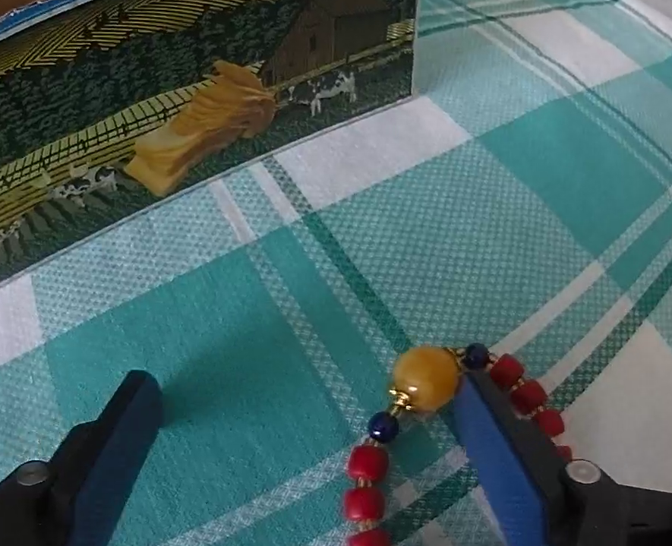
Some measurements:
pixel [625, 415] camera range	109 millimeters
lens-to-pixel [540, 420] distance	104 millimeters
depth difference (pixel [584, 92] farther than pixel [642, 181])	33 millimeters
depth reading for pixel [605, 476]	68 millimeters
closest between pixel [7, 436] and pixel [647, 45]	Pixel [7, 436]
